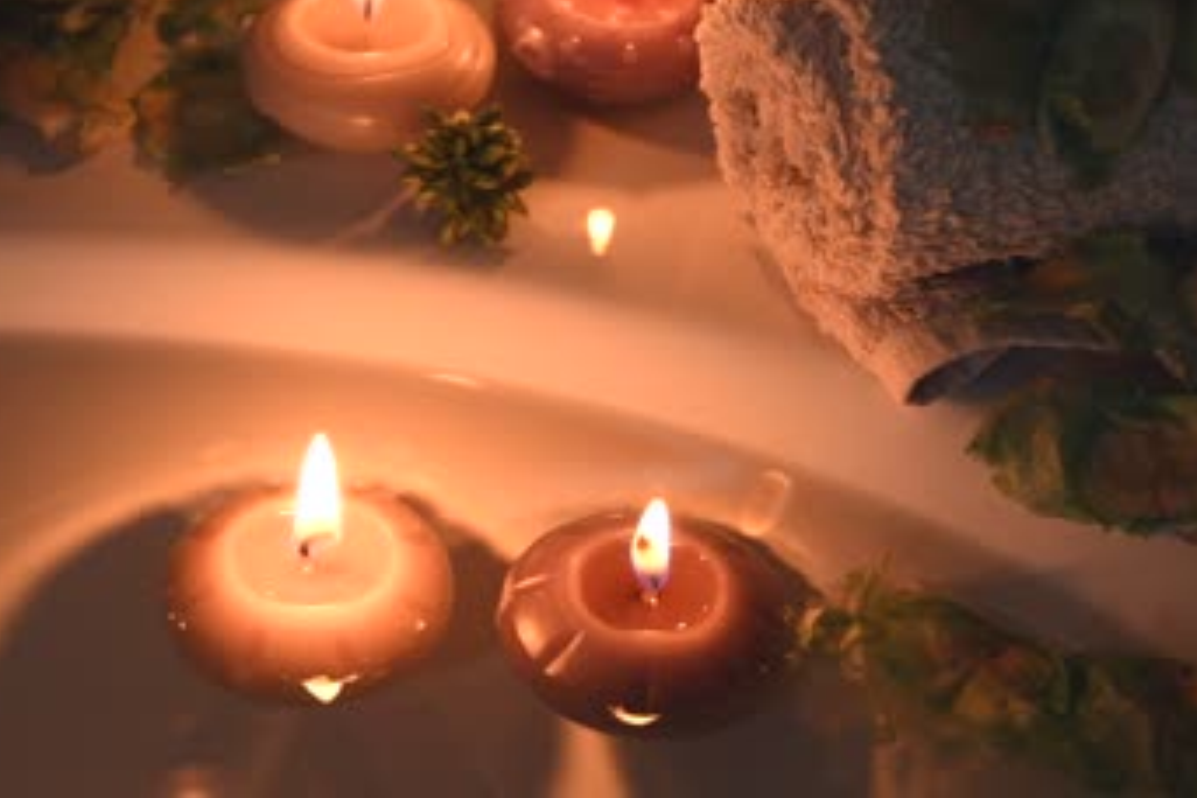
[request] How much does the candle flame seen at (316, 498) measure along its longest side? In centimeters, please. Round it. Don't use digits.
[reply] Two centimetres
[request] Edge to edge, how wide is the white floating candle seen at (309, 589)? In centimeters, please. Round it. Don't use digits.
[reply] Five centimetres
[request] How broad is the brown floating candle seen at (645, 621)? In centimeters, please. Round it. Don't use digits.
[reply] Five centimetres
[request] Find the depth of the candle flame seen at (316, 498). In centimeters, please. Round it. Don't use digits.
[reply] Forty-five centimetres
